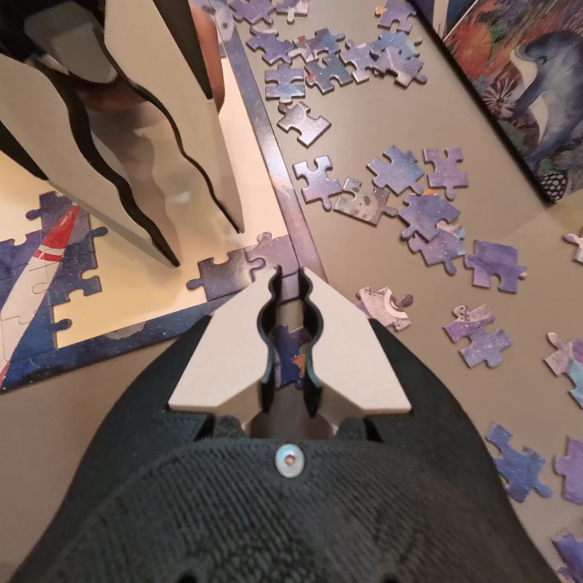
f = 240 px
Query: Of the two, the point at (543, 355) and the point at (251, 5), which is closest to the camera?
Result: the point at (543, 355)
